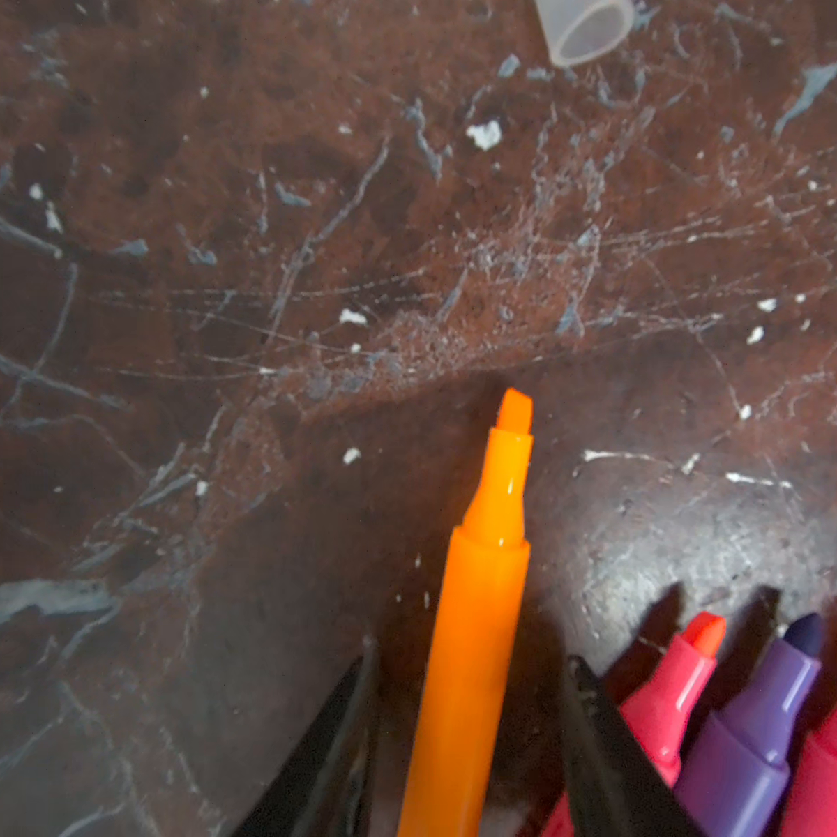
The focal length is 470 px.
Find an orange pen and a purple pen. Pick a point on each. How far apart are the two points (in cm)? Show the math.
Orange pen: at (488, 547), depth ≈ 8.4 cm
Purple pen: at (734, 777), depth ≈ 8.8 cm
Gap in the image plane ≈ 6.2 cm
Depth gap = 8.8 - 8.4 = 0.4 cm
Straight-line distance = √(gap in the image plane² + depth gap²) = √(6.2² + 0.4²) = 6.2 cm
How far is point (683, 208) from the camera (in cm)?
9.3
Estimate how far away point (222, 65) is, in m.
0.090
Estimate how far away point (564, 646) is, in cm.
9.8
